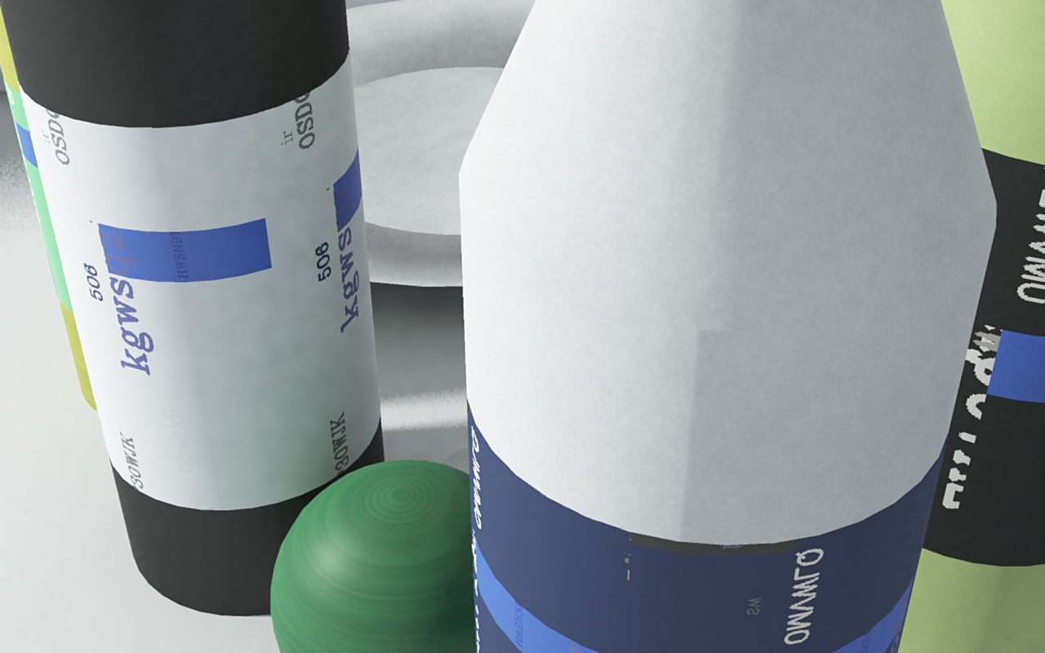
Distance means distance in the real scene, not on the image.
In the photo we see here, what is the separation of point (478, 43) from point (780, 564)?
0.508m

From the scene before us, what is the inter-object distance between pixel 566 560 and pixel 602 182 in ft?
0.199

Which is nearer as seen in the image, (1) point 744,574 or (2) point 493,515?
(1) point 744,574

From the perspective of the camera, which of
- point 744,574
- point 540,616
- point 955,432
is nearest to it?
point 744,574

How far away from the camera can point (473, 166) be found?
188 mm

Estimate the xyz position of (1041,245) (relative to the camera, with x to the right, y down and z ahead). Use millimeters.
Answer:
(108, -17, 281)

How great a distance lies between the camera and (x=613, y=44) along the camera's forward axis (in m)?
0.163

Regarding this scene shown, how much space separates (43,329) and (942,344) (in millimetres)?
381

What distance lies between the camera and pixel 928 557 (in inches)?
13.32

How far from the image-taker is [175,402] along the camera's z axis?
33.0 centimetres

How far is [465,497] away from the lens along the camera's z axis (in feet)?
1.050

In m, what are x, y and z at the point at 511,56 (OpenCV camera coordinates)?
(-0.002, -0.037, 0.187)

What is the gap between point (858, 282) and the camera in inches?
6.48

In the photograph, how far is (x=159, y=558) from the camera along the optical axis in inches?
14.55

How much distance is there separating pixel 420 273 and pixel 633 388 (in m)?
0.316

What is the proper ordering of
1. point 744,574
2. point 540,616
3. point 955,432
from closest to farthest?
1. point 744,574
2. point 540,616
3. point 955,432

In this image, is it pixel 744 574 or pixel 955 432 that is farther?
pixel 955 432

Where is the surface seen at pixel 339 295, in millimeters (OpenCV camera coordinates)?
(-45, -8, 335)

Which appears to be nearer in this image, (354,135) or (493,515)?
(493,515)

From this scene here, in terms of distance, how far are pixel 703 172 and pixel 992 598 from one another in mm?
221

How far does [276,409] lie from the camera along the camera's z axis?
336 millimetres

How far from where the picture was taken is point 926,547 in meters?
0.337
